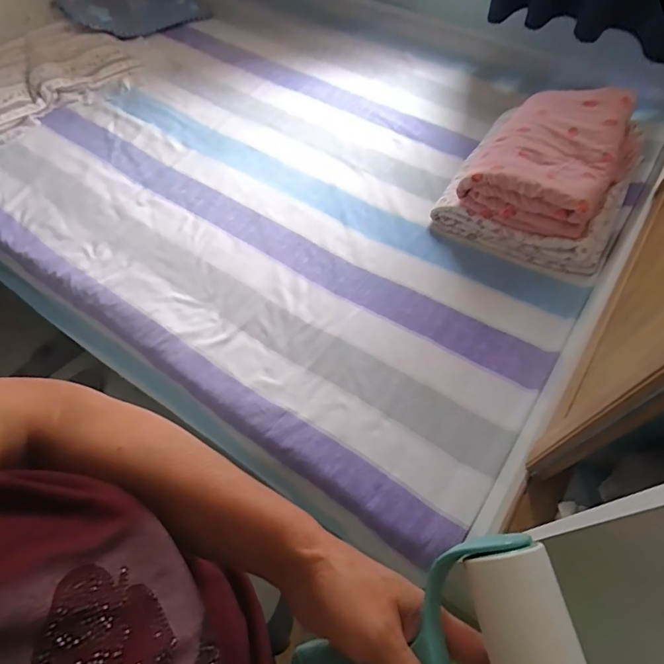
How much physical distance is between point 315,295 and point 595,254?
64.4 centimetres

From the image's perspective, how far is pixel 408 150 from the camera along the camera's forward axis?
1.381 meters

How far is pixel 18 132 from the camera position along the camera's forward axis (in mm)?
1298

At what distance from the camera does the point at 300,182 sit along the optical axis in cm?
124.8

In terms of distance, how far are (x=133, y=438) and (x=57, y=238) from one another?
1054 mm

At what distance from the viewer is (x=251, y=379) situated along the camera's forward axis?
91.2 centimetres

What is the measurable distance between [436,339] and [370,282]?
0.712 feet

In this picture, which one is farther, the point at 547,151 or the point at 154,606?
the point at 547,151

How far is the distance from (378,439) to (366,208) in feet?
2.006

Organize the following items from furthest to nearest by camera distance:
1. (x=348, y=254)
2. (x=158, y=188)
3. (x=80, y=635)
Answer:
1. (x=158, y=188)
2. (x=348, y=254)
3. (x=80, y=635)

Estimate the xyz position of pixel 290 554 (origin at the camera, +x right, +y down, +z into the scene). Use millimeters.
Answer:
(-25, 135, 266)

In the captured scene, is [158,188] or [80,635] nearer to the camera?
[80,635]

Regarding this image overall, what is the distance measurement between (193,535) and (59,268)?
1.009m

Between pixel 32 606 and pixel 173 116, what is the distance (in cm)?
141.7

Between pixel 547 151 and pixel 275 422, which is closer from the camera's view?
pixel 275 422

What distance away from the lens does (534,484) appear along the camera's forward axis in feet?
2.166

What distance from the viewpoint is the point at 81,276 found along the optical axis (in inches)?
40.93

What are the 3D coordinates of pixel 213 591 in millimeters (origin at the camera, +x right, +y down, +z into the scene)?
(-89, 197, 332)

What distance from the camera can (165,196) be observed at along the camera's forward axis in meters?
1.231

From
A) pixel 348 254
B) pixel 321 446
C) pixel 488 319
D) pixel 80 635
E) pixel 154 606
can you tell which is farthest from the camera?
pixel 348 254

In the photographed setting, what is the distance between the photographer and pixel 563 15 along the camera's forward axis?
1.375 metres

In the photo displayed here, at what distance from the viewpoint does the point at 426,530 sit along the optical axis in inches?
30.10

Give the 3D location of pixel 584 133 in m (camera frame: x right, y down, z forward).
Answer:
(0.599, -0.470, 1.042)
